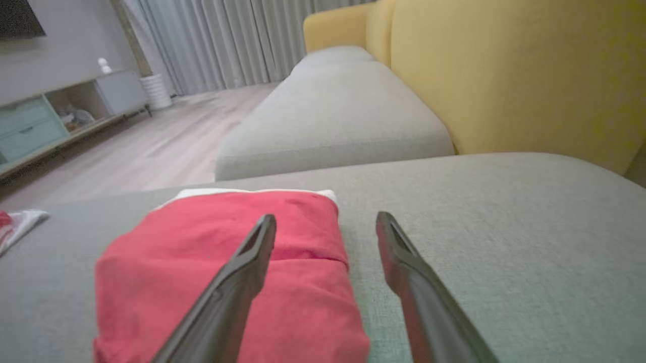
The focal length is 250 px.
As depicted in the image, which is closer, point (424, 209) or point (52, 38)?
point (424, 209)

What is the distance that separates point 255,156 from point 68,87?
8.760ft

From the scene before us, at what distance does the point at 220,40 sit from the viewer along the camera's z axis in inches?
123.19

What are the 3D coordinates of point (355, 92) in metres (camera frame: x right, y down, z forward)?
(0.096, -0.335, 0.756)

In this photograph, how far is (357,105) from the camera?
643 millimetres

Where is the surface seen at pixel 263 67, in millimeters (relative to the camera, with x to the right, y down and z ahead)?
(-800, -1791, 3285)

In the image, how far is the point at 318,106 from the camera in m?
0.668

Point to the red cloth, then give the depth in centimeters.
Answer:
[167,251], 15.9 centimeters

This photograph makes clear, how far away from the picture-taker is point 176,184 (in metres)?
1.240

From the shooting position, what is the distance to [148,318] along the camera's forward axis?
0.136m

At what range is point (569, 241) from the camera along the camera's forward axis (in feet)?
0.661

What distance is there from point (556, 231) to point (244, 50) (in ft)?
12.402

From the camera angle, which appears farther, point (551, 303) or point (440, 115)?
point (440, 115)

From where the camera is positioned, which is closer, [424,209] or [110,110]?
[424,209]

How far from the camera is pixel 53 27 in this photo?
6.461 feet

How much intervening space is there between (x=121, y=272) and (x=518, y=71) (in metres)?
0.562

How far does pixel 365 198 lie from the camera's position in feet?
0.926

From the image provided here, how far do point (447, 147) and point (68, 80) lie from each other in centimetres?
315.1
